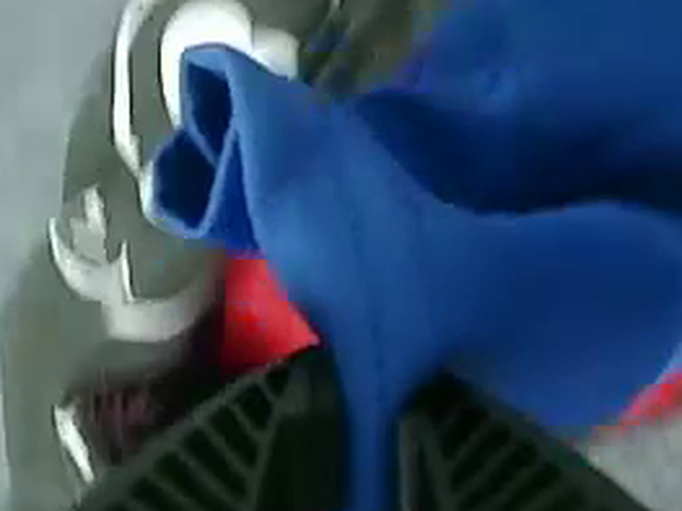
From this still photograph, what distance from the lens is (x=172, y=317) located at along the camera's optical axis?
0.30 m

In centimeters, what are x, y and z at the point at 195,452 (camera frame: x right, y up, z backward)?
(-1.4, -1.9, -11.4)

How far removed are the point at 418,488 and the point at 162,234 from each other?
0.19 m

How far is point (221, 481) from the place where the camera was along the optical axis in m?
0.11

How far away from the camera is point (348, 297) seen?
125 millimetres

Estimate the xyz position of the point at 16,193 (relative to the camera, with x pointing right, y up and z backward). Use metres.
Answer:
(-0.103, 0.020, -0.382)

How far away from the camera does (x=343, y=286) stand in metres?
0.12

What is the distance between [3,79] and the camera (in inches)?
15.13

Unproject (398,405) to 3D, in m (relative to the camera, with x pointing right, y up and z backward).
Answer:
(0.006, -0.016, -0.126)

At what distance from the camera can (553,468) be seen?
0.11 metres

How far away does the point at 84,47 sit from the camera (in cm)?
36.8

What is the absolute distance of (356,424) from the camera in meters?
0.13

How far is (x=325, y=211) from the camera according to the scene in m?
0.12
